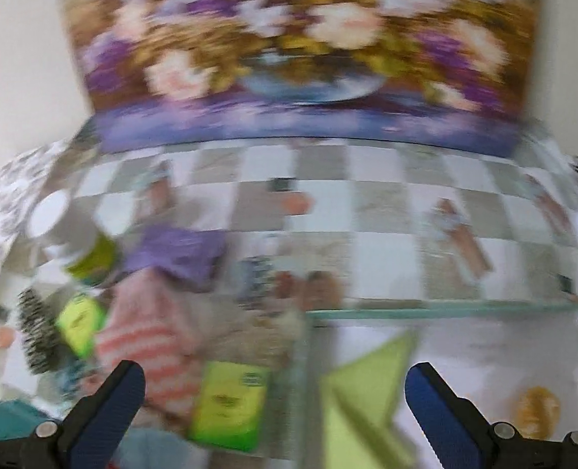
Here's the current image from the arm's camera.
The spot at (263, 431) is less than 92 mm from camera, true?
no
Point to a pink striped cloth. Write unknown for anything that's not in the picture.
(150, 335)
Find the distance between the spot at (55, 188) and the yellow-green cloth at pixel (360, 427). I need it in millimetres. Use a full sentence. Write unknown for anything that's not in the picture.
The Euclidean distance from the spot at (55, 188) to the yellow-green cloth at pixel (360, 427) measures 482 mm.
